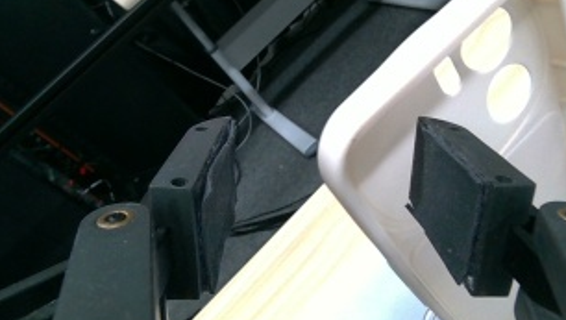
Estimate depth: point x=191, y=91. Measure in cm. 176 centimeters
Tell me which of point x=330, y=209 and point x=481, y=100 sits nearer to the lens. point x=481, y=100
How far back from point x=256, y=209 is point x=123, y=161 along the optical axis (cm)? 27 centimeters
